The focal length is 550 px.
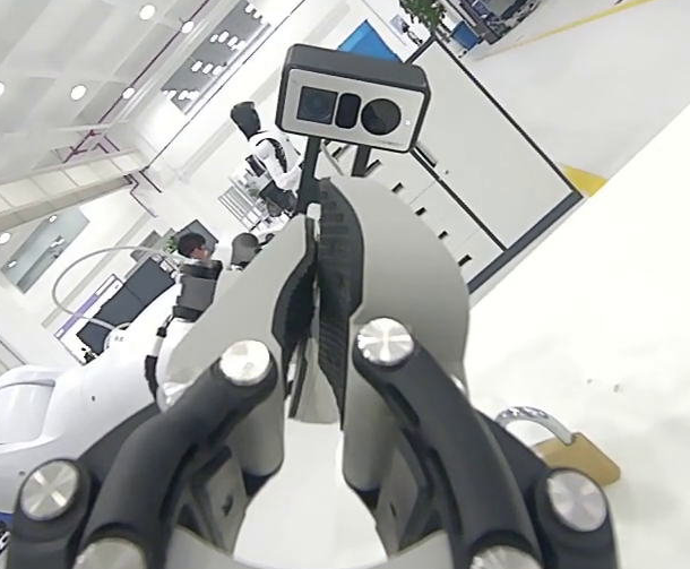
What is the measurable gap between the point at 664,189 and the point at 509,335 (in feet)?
0.559

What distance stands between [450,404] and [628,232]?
0.436 meters

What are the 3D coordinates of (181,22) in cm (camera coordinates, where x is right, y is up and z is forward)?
(-187.9, 308.0, 586.2)

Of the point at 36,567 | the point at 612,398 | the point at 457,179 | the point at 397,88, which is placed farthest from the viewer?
the point at 457,179

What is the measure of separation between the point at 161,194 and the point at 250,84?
64.07 inches

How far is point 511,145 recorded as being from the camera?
2246mm

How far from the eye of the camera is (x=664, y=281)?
14.93 inches

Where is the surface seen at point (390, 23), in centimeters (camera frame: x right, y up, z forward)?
(55.6, 292.6, 582.9)

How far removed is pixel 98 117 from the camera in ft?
19.756

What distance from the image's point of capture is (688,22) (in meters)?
2.675

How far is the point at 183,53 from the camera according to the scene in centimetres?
593.6

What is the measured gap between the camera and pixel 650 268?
399 mm

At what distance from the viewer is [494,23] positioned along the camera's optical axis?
574.6 cm

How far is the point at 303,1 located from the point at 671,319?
6.334 m

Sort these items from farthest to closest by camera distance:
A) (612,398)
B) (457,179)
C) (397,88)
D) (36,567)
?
(457,179)
(612,398)
(397,88)
(36,567)

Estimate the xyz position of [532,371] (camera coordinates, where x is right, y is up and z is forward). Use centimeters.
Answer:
(13.9, -6.3, 42.5)

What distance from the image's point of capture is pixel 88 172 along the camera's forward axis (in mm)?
6041

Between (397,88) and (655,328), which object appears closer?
(397,88)

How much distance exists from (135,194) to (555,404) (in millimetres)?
6245

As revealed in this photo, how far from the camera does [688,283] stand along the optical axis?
0.359 metres

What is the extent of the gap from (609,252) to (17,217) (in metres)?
6.472

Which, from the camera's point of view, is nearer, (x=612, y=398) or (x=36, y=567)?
(x=36, y=567)

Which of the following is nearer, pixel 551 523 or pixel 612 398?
pixel 551 523
